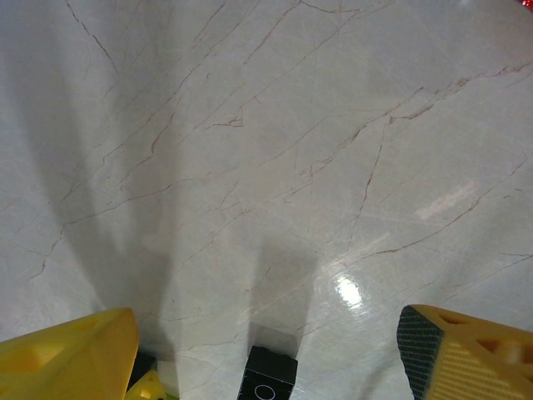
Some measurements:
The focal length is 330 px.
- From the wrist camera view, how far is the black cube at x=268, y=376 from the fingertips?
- 12.9 cm from the fingertips.
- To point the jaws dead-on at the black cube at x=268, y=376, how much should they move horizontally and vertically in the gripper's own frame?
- Go 0.2 cm right and 11.2 cm down.
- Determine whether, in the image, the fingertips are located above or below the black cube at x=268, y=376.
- The fingertips appear above the black cube at x=268, y=376 in the image.
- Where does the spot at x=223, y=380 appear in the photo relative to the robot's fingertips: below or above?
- In the photo, the spot at x=223, y=380 is below the robot's fingertips.
